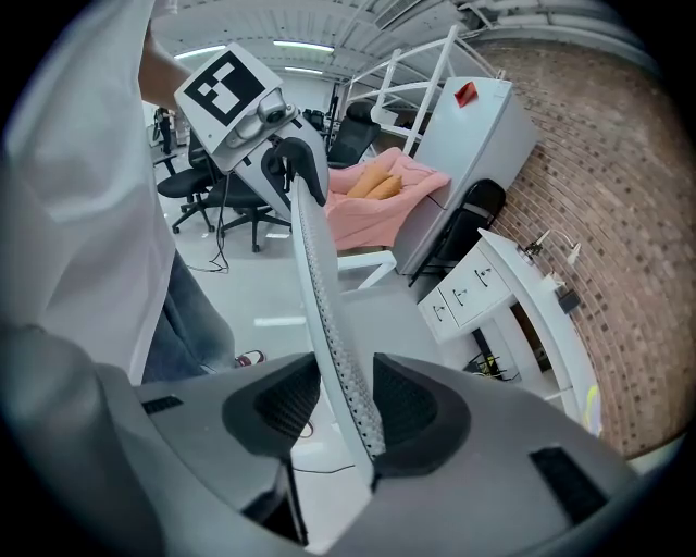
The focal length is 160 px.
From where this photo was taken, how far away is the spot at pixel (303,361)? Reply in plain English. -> The range from the camera to the spot at pixel (303,361) is 9.5 cm.
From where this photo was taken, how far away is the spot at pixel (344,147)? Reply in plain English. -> The range from the camera to the spot at pixel (344,147) is 132.9 cm.
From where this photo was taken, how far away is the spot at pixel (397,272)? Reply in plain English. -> The range from the camera to the spot at pixel (397,272) is 142.2 cm.
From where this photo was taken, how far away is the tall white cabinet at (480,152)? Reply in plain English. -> The range from the camera to the tall white cabinet at (480,152) is 61.5 cm.
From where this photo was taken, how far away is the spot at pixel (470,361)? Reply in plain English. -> The range from the camera to the spot at pixel (470,361) is 98.1 cm.
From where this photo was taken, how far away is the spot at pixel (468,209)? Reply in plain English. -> The range from the camera to the spot at pixel (468,209) is 88.3 cm.
